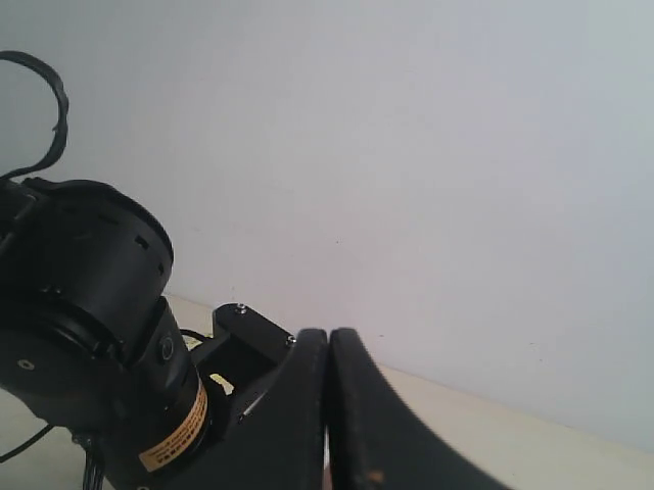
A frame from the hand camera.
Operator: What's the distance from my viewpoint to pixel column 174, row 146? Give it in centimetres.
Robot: 78.9 cm
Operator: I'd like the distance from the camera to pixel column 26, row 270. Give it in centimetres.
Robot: 18.9 cm
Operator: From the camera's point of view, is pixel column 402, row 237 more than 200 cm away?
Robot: no
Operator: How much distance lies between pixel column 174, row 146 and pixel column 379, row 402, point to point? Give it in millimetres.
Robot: 762 mm
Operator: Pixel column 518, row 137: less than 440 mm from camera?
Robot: no
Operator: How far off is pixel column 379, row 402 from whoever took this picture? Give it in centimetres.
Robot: 8.3 cm
